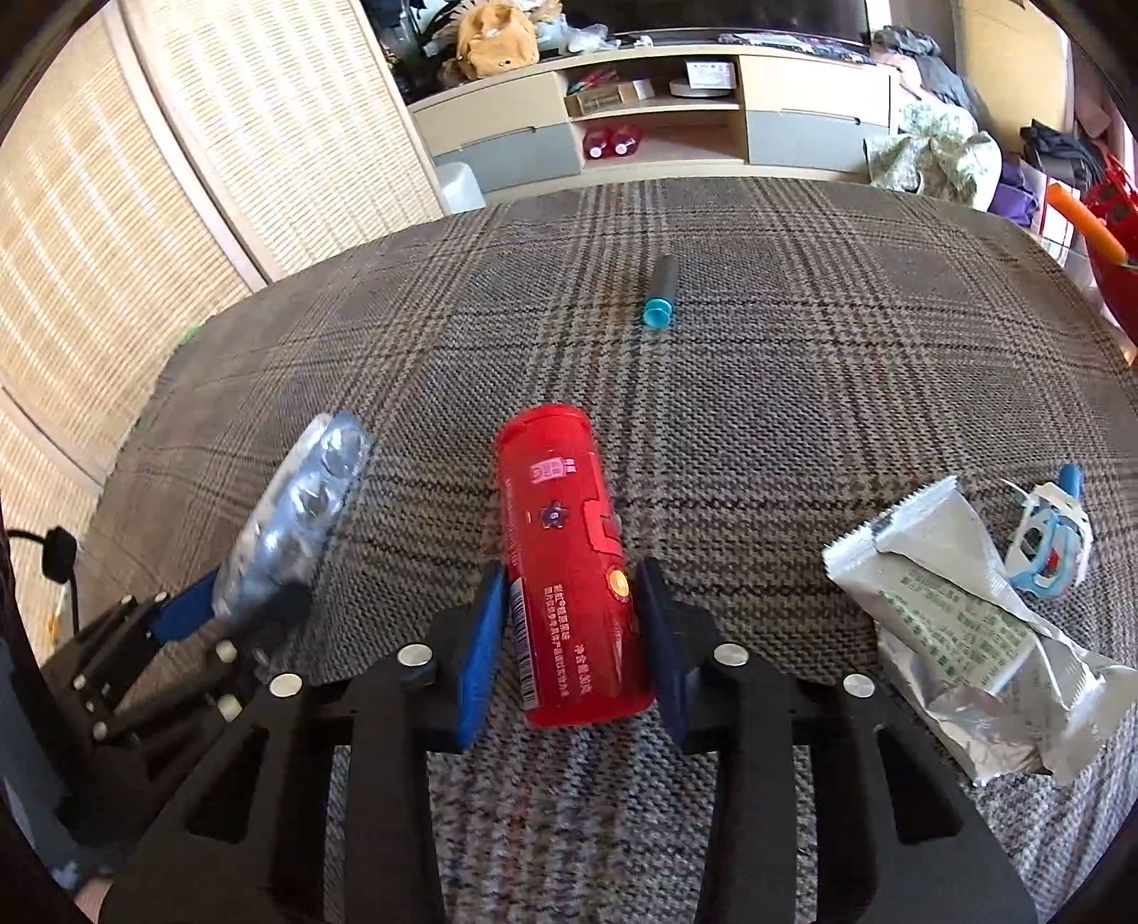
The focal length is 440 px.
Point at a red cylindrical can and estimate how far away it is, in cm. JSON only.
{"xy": [578, 652], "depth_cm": 9.5}
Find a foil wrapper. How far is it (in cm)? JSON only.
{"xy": [930, 553], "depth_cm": 9.0}
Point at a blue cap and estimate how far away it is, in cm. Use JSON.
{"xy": [658, 309], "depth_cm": 18.2}
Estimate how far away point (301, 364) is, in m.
0.255
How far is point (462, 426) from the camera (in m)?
0.179
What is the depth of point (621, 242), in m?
0.235
